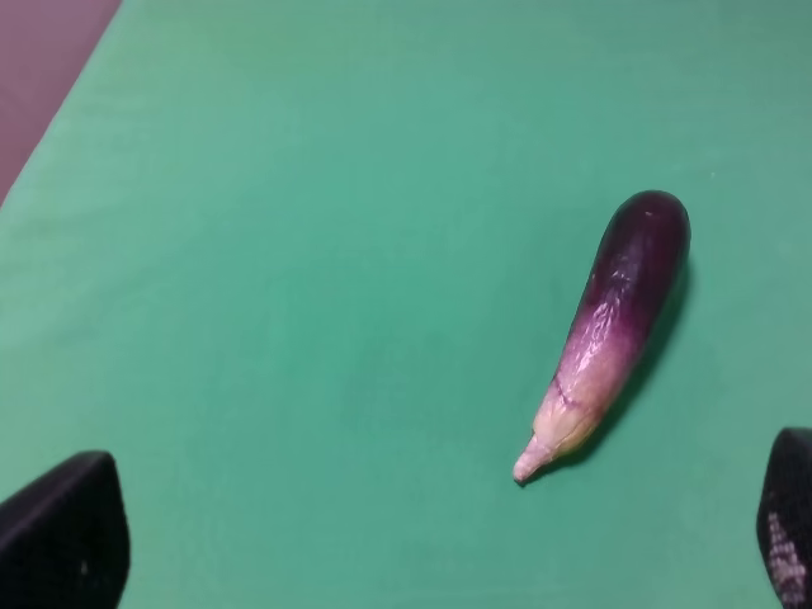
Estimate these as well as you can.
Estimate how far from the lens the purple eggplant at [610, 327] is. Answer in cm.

Approx. 35.7cm.

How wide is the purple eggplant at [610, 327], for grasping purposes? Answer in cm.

Approx. 3.4cm.

